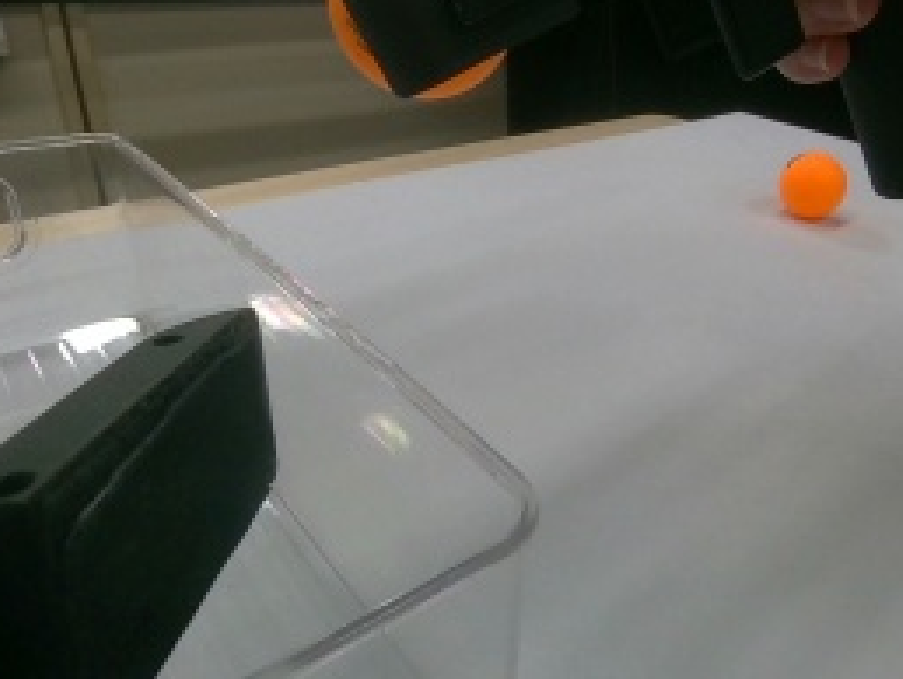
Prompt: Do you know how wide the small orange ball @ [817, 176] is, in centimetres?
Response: 3.6 cm or so.

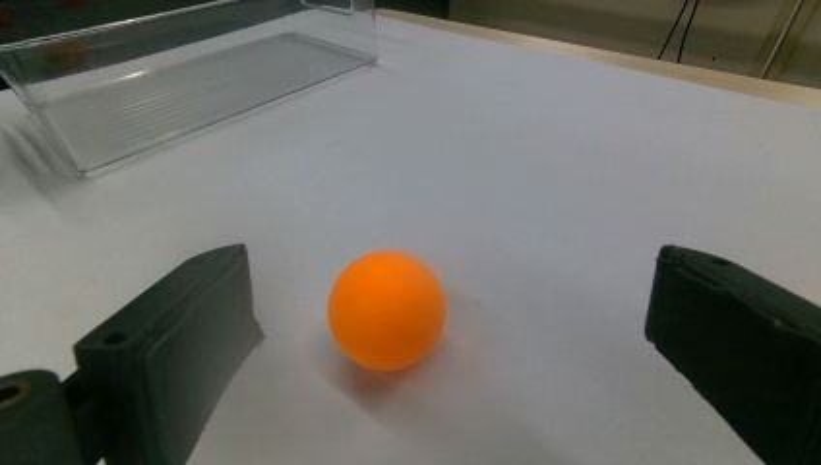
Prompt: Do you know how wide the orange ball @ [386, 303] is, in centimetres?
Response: 3.7 cm or so.

